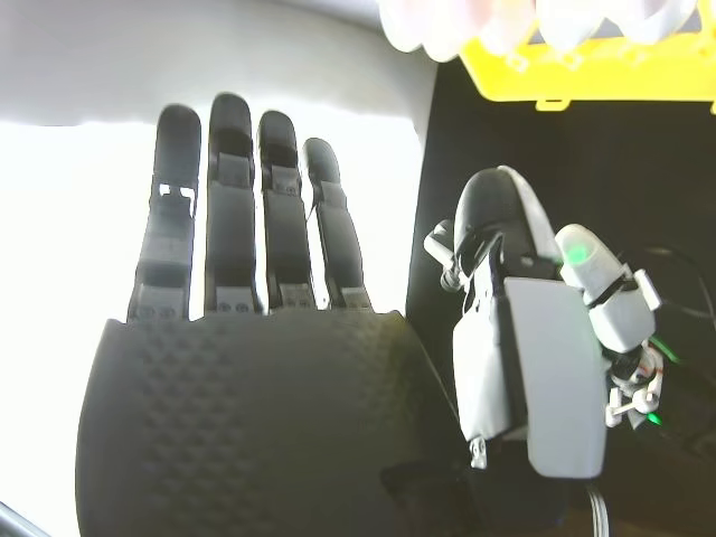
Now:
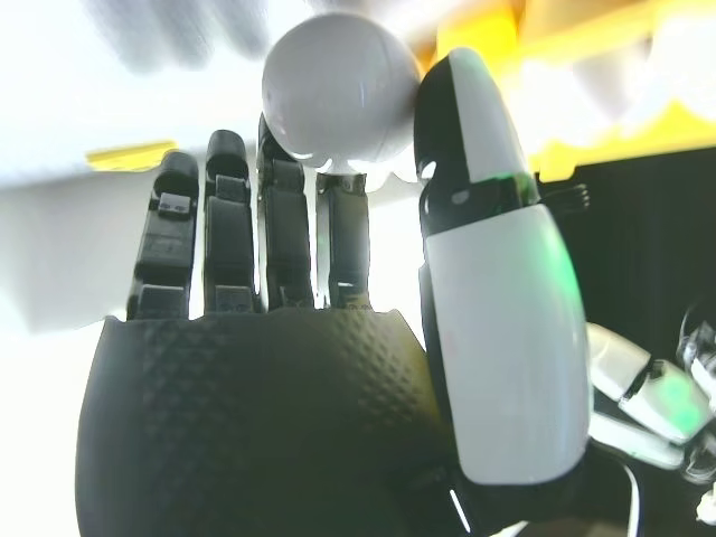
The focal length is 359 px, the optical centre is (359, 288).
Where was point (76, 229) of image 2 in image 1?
[63, 16]
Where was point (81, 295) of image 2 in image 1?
[52, 92]
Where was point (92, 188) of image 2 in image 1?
out of view
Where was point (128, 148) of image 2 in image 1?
out of view
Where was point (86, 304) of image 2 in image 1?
[56, 104]
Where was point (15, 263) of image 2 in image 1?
out of view
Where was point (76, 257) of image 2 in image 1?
[56, 48]
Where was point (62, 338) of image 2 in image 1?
[19, 133]
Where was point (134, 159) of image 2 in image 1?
out of view
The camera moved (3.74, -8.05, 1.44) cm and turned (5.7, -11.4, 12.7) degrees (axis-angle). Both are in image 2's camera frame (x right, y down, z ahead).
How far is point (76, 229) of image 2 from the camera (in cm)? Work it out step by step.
Same point in image 1: (63, 16)
Lens distortion: too large to triangulate
Depth ≈ 29.7 cm
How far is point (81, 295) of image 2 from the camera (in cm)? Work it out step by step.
Same point in image 1: (52, 92)
Lens distortion: too large to triangulate
Depth ≈ 30.2 cm
